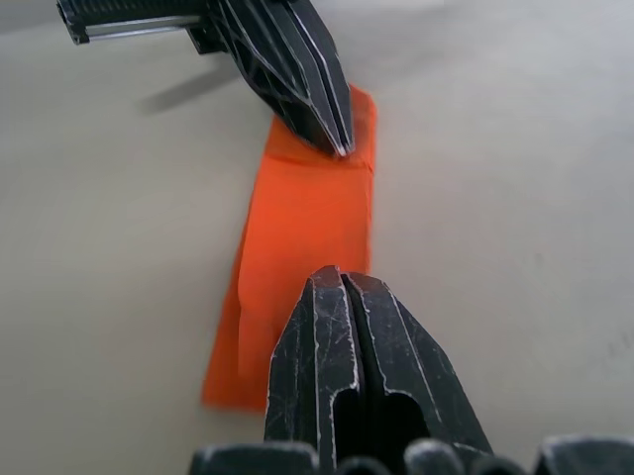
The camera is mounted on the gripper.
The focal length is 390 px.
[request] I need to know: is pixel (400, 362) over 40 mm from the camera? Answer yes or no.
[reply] Yes
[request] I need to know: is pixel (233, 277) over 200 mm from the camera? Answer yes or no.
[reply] No
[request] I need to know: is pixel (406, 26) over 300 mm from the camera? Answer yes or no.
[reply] No
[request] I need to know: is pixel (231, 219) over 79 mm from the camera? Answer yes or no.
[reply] Yes
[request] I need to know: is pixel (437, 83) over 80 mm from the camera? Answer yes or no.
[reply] Yes
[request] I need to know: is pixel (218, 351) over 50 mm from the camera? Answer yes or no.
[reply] Yes
